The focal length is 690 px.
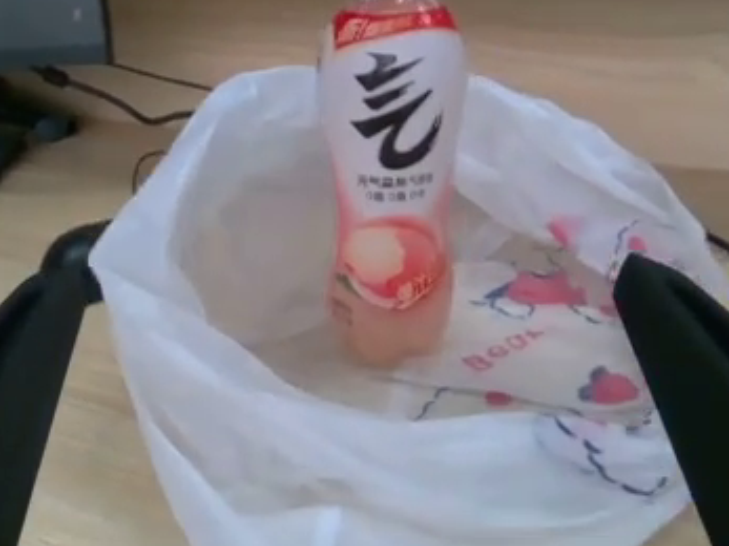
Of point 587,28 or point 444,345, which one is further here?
point 587,28

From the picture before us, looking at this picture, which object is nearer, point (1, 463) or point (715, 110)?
point (1, 463)

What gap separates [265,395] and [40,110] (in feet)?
1.879

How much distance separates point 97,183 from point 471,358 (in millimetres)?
374

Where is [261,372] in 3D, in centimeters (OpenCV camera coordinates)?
(-4.3, 4.1, 27.7)

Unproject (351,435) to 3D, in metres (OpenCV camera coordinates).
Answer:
(-0.006, 0.064, 0.266)

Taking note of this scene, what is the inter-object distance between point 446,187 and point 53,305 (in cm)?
24.6

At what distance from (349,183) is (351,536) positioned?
0.158 metres

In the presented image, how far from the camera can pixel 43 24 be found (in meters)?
0.521

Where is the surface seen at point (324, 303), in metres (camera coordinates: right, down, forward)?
(-0.025, 0.019, 0.412)

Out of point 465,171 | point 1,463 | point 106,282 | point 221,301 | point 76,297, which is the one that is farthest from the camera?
point 465,171

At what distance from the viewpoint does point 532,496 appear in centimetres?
25.9

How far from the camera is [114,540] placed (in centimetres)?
27.3

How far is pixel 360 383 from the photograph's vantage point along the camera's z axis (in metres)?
0.353

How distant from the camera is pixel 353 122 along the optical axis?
300 mm

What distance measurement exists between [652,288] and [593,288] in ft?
1.020

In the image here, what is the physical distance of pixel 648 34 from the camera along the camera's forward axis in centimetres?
54.6

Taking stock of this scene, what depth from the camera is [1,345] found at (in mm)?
93

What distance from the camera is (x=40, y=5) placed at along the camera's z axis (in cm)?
51.7

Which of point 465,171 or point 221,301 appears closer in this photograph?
point 221,301

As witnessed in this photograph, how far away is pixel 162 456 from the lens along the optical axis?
0.249 metres

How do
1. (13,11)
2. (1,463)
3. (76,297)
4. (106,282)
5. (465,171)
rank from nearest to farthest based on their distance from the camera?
(1,463) → (76,297) → (106,282) → (465,171) → (13,11)

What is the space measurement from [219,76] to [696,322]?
0.612 metres
